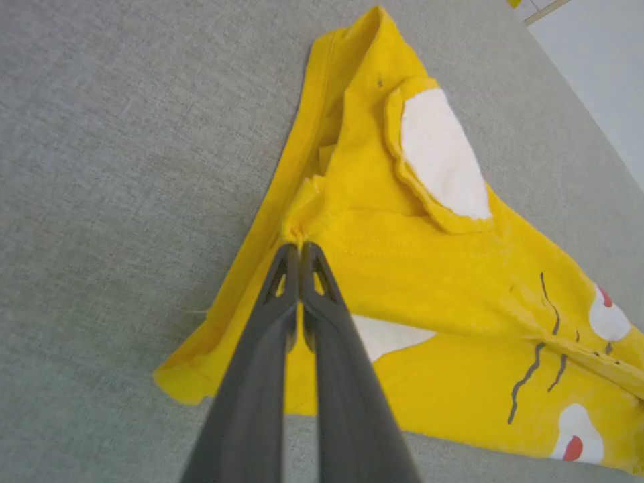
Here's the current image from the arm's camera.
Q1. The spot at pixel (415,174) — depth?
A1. 16.0 centimeters

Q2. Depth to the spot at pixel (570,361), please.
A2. 26.7 centimeters

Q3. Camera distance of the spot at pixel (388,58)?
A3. 16.4 centimeters

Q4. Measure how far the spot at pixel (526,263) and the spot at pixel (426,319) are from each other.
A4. 12.7 centimeters

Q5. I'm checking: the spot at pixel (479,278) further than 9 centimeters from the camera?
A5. yes

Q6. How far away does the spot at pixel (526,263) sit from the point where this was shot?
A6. 24.4 centimeters

